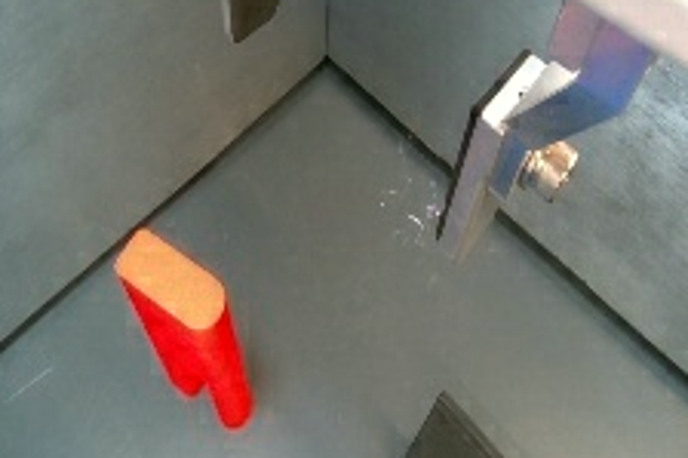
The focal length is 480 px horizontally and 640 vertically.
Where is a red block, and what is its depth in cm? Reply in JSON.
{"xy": [185, 311], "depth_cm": 20.0}
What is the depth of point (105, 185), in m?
0.324
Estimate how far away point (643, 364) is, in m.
0.294
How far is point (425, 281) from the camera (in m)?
0.321
